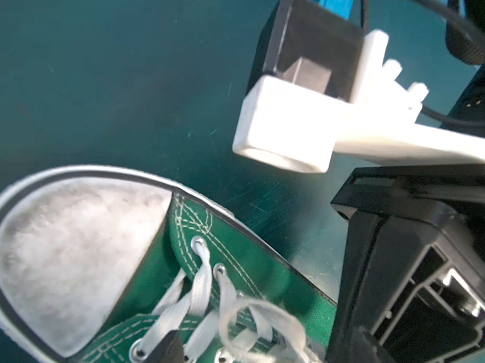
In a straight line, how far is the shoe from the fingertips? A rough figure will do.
7 centimetres
